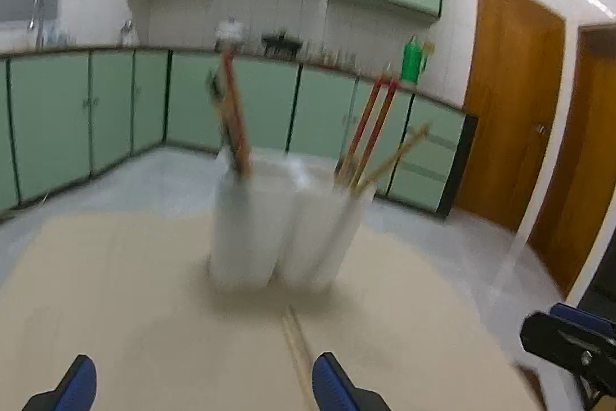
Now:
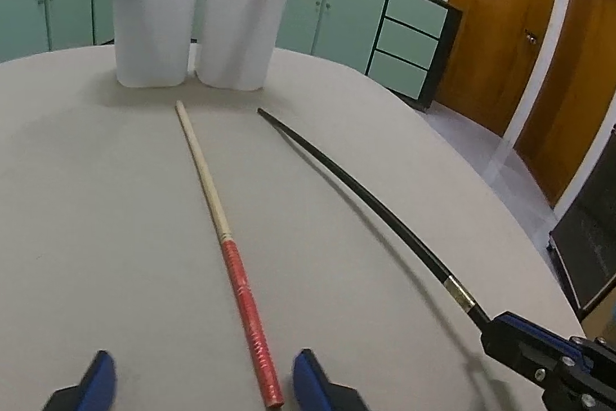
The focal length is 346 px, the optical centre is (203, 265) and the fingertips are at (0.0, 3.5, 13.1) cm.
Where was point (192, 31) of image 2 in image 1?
[283, 243]
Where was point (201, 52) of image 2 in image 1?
[287, 260]
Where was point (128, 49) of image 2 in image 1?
[230, 258]
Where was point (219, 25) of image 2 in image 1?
[306, 242]
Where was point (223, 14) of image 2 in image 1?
[310, 234]
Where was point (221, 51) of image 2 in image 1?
[304, 262]
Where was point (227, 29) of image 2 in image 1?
[312, 246]
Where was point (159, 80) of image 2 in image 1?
[251, 283]
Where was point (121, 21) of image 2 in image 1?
[228, 234]
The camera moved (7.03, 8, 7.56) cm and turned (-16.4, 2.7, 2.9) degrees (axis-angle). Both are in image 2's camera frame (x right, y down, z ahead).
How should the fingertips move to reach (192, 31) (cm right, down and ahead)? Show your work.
Same point in image 1: (283, 243)
Lens distortion: too large to triangulate
Estimated depth ~ 24.8 cm
Right of the camera ~ -0.9 cm
Down from the camera ~ -20.1 cm
From the fingertips = (right, down, depth) - fingertips = (-0.9, -20.1, 24.8) - (0.0, 3.5, 13.1) = (-0.9, -23.6, 11.7) cm
Between the fingers? no
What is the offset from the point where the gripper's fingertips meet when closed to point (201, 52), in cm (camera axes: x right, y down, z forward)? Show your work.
Same point in image 1: (287, 260)
Lens distortion: too large to triangulate
Estimated depth ~ 26.8 cm
Right of the camera ~ -0.2 cm
Down from the camera ~ -19.0 cm
From the fingertips = (right, down, depth) - fingertips = (-0.2, -19.0, 26.8) - (0.0, 3.5, 13.1) = (-0.2, -22.5, 13.7) cm
Between the fingers? no
